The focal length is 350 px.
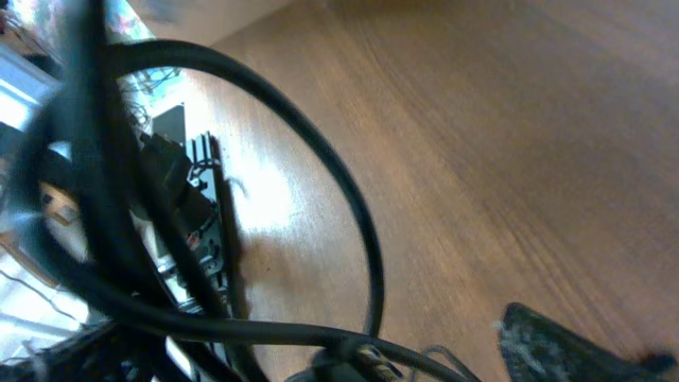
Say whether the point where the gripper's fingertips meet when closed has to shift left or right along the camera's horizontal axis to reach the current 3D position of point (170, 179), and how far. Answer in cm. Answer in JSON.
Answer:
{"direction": "left", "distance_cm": 20.0}

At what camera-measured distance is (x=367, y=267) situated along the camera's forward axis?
40.6cm

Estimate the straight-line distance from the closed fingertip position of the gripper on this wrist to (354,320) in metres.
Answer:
0.304

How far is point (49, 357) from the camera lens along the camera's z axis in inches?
2.39

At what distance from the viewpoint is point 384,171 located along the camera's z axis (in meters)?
0.479

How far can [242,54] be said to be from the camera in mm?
789

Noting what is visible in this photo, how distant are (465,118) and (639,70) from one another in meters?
0.221

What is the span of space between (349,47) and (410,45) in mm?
121

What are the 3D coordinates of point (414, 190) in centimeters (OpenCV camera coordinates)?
(10.0, 0.0, 44.6)

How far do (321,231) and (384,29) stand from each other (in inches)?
17.35

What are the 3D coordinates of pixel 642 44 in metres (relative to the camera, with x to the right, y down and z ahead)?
(0.414, -0.198, 0.463)

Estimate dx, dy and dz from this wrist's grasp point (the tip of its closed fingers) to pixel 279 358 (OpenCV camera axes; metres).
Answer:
(-0.063, 0.152, 0.287)

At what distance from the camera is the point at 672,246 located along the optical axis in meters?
0.324

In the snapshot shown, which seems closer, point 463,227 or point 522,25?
point 463,227

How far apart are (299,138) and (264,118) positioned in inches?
4.13

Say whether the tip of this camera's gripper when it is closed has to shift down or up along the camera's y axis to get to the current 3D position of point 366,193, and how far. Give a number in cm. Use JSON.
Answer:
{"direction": "up", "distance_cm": 3.0}

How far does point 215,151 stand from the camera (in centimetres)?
62.2

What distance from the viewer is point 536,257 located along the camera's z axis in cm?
35.5

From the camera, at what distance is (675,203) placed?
0.343 meters

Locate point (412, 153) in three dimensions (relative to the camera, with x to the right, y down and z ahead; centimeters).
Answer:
(10.5, -5.1, 48.0)

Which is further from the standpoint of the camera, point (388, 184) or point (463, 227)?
point (388, 184)

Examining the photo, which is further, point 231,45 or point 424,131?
point 231,45

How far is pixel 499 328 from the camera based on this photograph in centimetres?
33.1

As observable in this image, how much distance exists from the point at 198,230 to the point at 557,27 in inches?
24.38

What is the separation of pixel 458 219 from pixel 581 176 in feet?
0.475

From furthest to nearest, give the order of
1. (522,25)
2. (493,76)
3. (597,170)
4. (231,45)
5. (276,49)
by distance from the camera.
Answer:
(231,45) → (276,49) → (522,25) → (493,76) → (597,170)

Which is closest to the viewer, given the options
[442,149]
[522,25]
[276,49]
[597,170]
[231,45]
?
[597,170]
